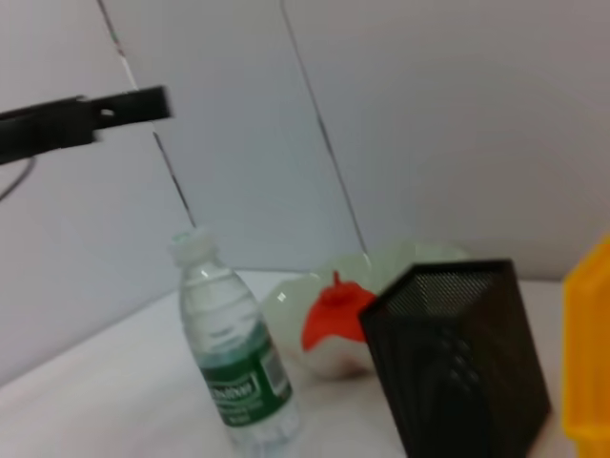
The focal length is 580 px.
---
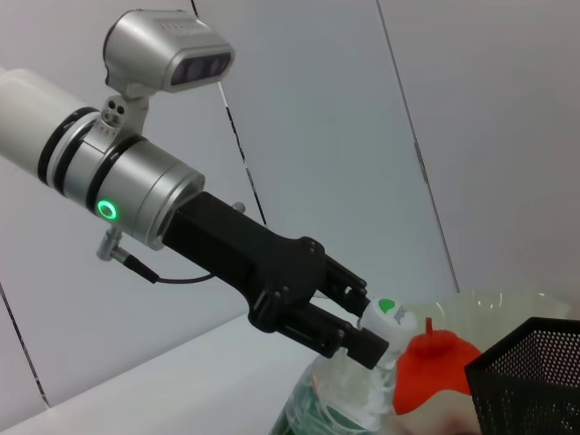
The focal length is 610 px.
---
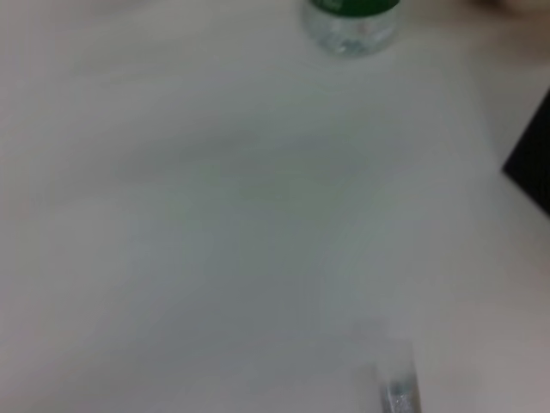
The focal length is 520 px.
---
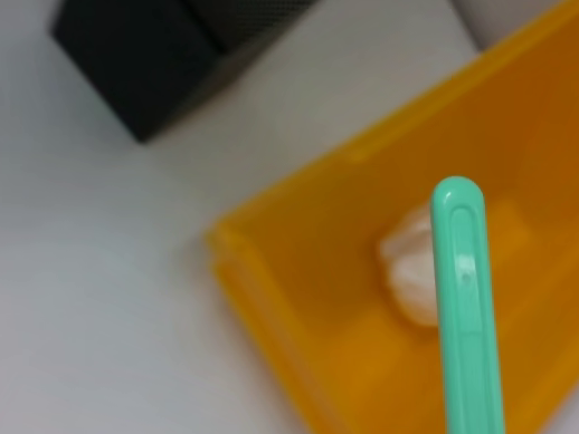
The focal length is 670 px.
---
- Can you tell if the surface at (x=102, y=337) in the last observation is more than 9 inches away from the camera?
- Yes.
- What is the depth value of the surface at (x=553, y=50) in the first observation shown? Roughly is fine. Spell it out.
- Eighteen inches.
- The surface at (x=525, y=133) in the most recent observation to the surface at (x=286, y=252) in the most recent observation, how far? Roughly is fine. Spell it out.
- Seven inches.
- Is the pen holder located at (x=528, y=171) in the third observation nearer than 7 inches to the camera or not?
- No.
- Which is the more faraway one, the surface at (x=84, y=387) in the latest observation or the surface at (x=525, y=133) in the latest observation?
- The surface at (x=525, y=133) in the latest observation.
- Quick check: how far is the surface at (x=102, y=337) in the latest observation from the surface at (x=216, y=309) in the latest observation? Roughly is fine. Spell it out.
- Two inches.
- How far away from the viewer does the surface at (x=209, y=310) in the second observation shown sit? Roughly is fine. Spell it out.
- Thirty-eight inches.
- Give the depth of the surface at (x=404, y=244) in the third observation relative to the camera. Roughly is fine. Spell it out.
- Ten inches.
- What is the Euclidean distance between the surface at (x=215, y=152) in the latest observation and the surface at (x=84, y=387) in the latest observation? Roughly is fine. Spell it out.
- Five inches.
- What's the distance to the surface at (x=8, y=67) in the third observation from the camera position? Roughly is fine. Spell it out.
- Twelve inches.
